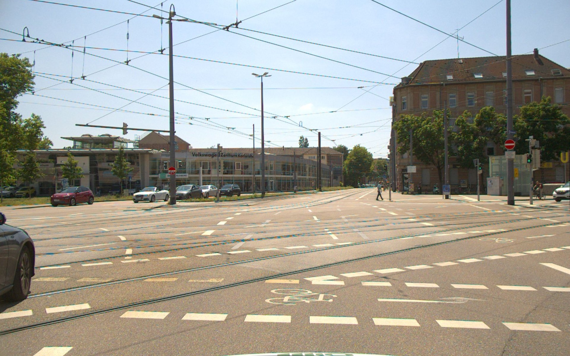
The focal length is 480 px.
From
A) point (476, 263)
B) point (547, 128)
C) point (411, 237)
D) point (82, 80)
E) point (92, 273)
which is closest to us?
point (92, 273)

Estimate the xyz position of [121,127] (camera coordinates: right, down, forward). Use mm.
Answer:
(-13199, -3551, 37601)

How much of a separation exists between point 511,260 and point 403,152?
57.7 m

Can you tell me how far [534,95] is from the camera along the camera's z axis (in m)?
69.1

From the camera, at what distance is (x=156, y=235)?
45.2 feet

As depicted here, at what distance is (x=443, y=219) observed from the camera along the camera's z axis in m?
19.0

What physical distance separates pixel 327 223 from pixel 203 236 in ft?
18.4

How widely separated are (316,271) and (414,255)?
2.60 m

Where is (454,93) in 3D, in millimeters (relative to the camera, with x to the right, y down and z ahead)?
(24492, -11606, 71445)

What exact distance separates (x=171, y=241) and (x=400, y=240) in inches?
227

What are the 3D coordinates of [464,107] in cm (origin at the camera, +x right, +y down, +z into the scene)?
(2582, -949, 7095)

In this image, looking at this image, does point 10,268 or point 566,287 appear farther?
point 566,287

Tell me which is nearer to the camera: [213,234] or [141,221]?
[213,234]

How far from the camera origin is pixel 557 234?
13.2m

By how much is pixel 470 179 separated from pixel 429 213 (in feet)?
172

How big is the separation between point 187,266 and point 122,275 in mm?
1192

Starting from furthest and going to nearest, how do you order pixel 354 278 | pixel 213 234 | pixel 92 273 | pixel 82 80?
pixel 82 80, pixel 213 234, pixel 92 273, pixel 354 278

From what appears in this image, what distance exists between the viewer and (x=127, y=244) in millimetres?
11727

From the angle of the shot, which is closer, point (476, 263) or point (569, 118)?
point (476, 263)

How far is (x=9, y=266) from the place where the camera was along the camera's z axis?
5.37 meters

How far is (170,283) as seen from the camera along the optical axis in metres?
6.88

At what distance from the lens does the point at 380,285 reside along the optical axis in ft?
22.3

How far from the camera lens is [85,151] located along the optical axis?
79178 mm
